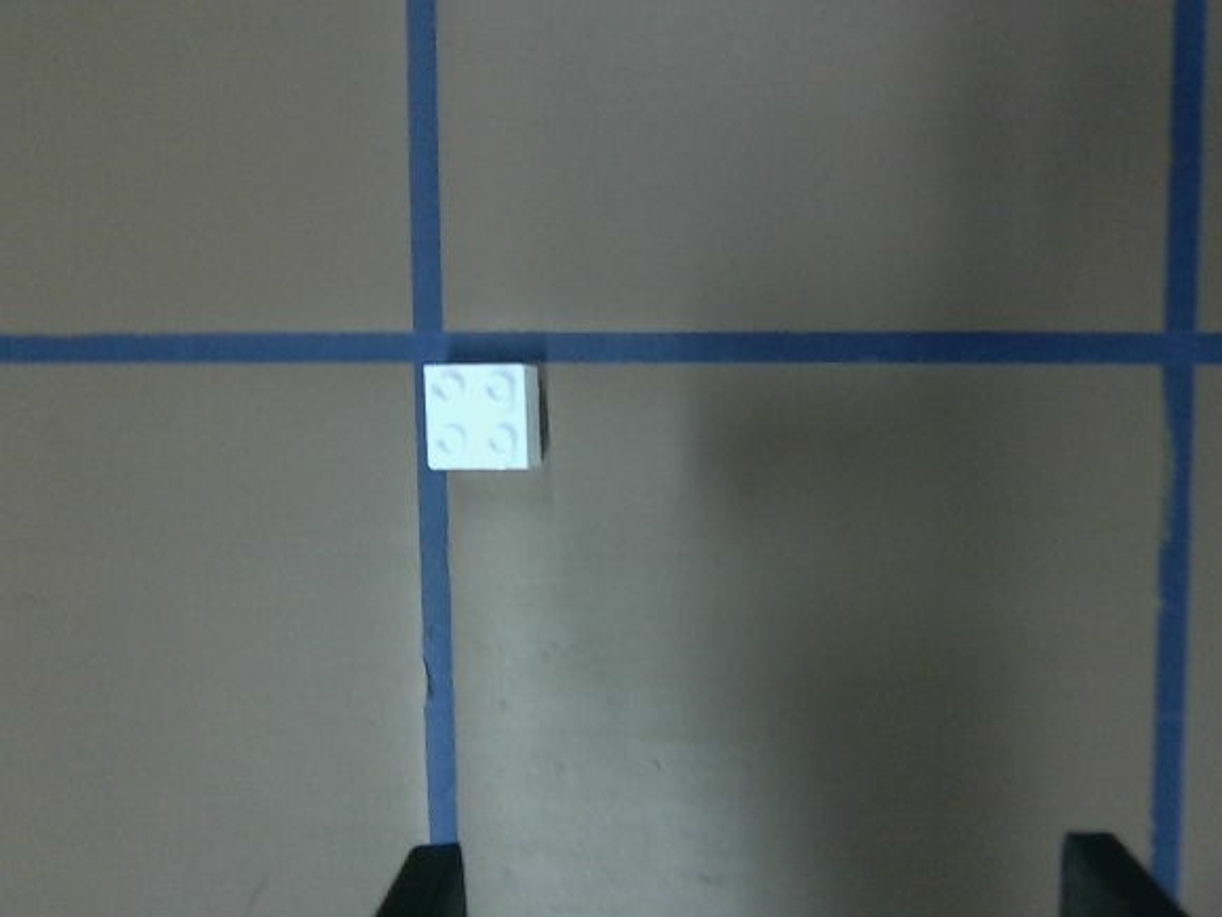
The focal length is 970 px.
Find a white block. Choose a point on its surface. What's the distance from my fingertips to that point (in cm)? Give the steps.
Where the fingertips would meet: pixel (755, 859), depth ≈ 16.0 cm
White block: pixel (485, 426), depth ≈ 30.1 cm
Forward = object depth − fingertip depth = 30.1 − 16.0 = 14.1 cm
Right of the fingertips ≈ -7.3 cm
Down from the fingertips ≈ -8.2 cm
Straight-line distance = √(forward² + right² + down²) = √(14.1² + (-7.3)² + (-8.2)²) = 17.9 cm
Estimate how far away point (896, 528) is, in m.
0.317
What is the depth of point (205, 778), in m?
0.343
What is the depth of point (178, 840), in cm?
34.6
